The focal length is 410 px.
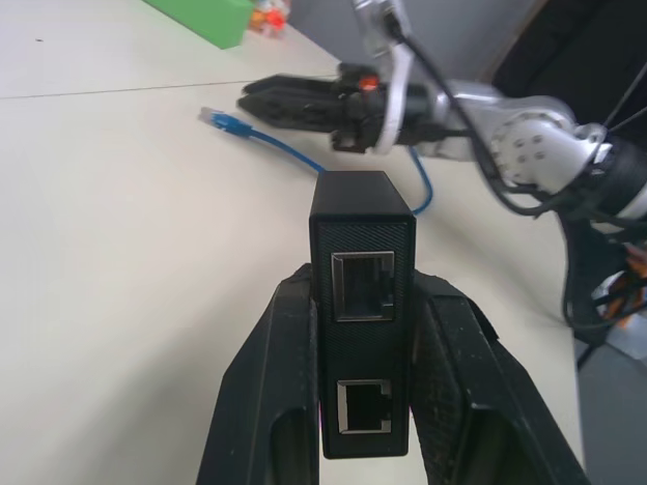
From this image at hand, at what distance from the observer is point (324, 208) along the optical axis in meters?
0.079

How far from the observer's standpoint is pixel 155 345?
0.188 m

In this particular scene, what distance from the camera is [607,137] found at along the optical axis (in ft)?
0.961

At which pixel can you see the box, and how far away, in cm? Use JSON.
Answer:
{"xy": [362, 220], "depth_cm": 7.5}

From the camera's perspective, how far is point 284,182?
33.3 centimetres

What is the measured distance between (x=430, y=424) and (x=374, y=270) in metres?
0.028

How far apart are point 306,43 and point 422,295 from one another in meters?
0.677

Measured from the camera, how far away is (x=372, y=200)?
0.086 meters

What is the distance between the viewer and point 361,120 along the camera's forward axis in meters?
0.300

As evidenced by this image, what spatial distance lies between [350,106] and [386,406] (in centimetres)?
25.3

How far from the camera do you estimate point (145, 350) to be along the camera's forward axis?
0.184 m

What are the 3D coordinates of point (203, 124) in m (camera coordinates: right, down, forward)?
(-0.099, -0.098, 0.339)

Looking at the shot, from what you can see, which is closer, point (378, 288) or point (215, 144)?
point (378, 288)

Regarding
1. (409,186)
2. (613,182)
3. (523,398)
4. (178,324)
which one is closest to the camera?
(523,398)

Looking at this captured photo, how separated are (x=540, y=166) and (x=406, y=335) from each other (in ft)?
0.920

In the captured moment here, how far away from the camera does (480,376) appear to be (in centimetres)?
6.1

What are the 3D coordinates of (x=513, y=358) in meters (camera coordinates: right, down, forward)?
(0.030, 0.019, 0.065)
